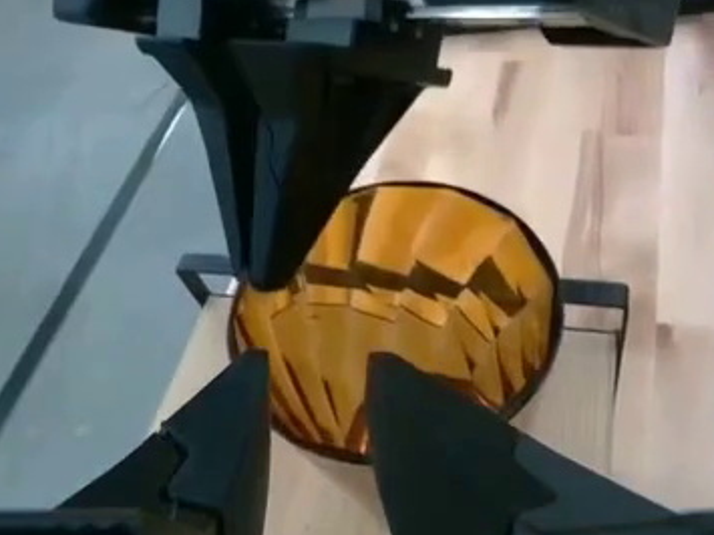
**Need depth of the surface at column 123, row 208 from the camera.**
It's roughly 6.5ft from the lens.

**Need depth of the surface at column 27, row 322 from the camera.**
It's roughly 5.9ft from the lens.

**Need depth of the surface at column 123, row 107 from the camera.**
It's roughly 7.8ft from the lens.

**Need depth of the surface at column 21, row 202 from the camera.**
It's roughly 7.1ft from the lens.

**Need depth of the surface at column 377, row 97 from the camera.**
It's roughly 0.6ft from the lens.

